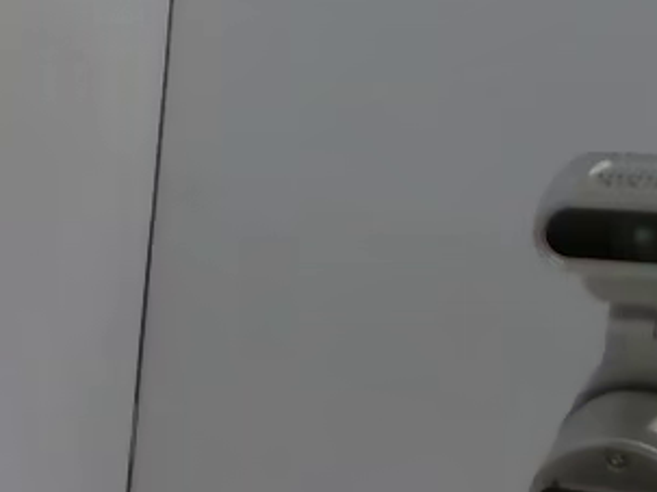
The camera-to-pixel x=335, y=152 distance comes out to 34.1 in.
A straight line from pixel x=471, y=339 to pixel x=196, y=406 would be 7.5 in long.
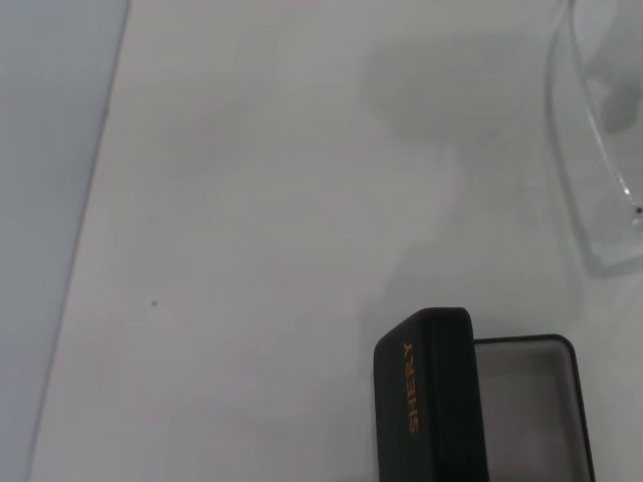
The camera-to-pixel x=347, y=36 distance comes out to 13.8 in.
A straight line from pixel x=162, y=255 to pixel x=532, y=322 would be 8.2 in long.
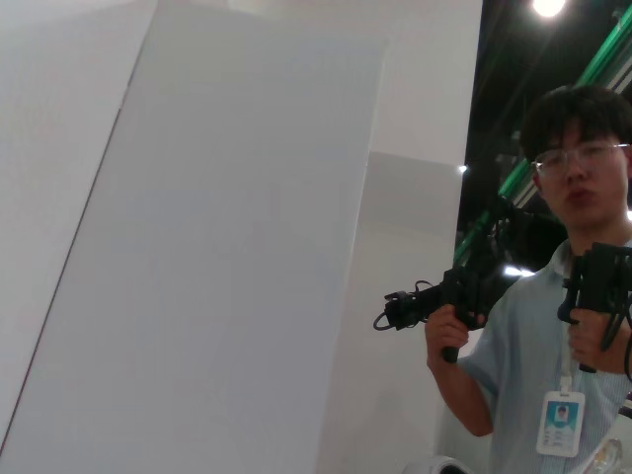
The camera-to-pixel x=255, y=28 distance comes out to 37.4 in.
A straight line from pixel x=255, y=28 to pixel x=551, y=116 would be 19.5 in long.
